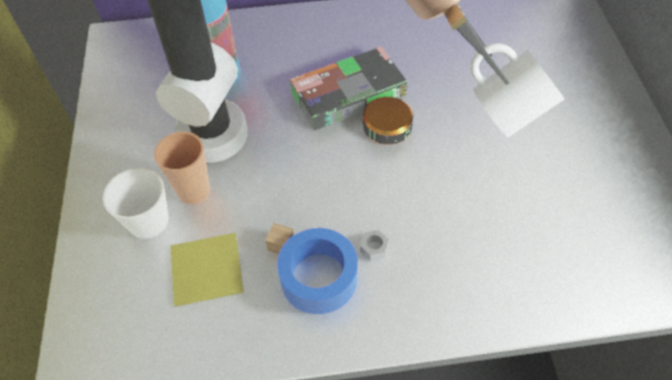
- How far is the can at [388, 120] from the cube at [277, 237] in cm? Tell me briefly.
- The estimated distance from the cube at [277, 237] to the can at [388, 120] is 27.7 cm.
- Camera distance of pixel [177, 259] in cm? Tell me briefly.
- The distance from the camera to pixel [177, 259] is 95.2 cm.
- Quick one: depth of pixel [322, 115] in cm? Tell me briefly.
- The range from the camera to pixel [322, 115] is 106.3 cm.
